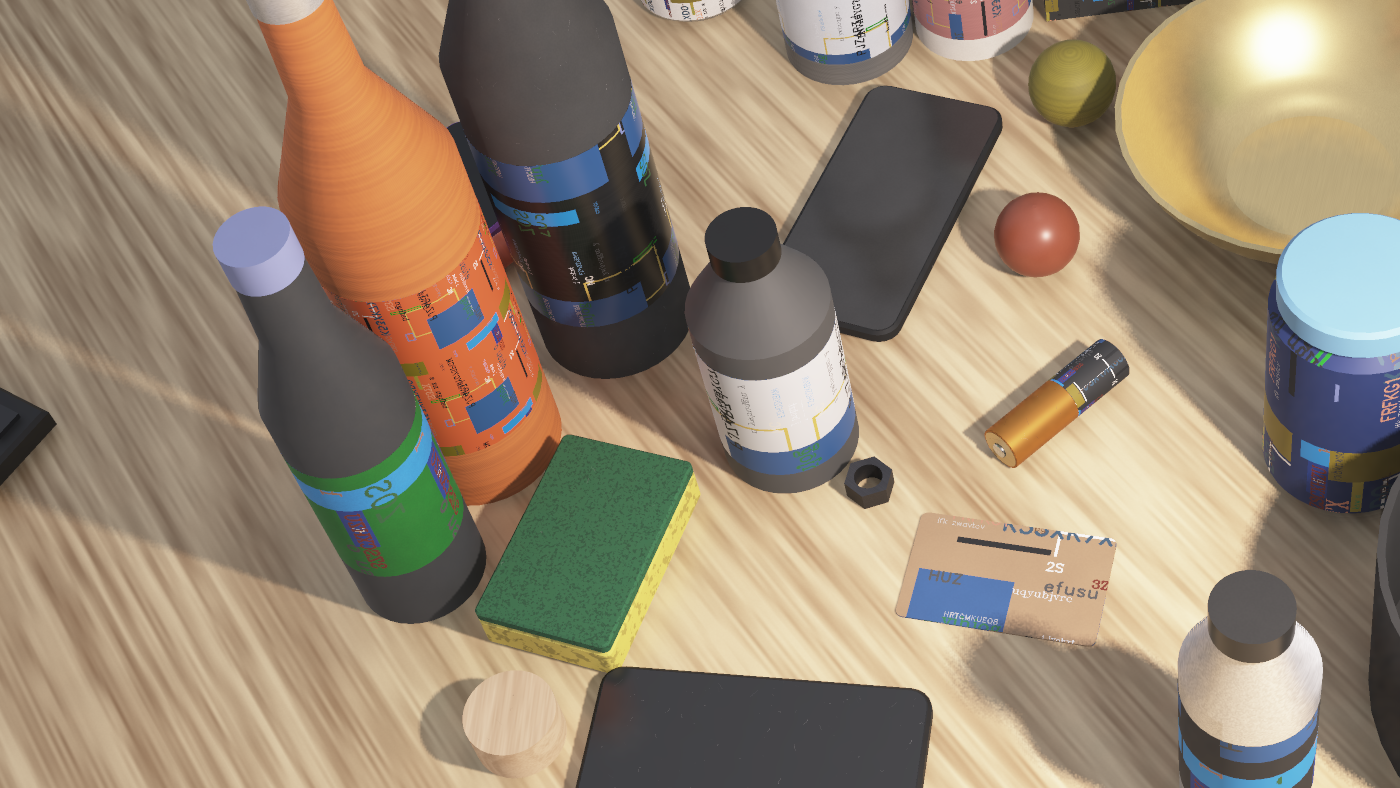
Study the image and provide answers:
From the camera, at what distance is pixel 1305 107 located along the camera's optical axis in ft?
3.49

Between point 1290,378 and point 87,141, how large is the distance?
0.68 meters

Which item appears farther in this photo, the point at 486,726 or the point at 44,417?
the point at 44,417

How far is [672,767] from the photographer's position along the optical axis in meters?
0.91

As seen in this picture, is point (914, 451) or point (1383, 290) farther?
point (914, 451)

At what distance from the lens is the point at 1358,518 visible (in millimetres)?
927

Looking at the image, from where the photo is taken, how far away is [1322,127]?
1055 millimetres

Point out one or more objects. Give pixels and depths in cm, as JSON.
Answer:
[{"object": "card", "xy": [1007, 579], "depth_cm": 93.9}, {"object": "phone", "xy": [892, 202], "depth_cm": 107.0}]

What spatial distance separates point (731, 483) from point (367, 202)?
0.23 metres

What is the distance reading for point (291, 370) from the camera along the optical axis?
2.803 feet

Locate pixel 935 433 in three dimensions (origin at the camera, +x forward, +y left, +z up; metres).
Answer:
(0.993, -0.107, -0.018)

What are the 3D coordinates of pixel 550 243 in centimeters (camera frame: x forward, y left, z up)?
(96.9, 6.6, 6.7)

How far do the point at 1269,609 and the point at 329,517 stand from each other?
38.9 cm

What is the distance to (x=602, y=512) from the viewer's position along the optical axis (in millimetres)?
968

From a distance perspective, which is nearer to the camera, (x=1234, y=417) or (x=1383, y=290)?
(x=1383, y=290)

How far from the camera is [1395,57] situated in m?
1.05

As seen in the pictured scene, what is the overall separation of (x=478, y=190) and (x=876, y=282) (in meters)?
0.22

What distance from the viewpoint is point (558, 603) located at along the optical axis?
37.15 inches
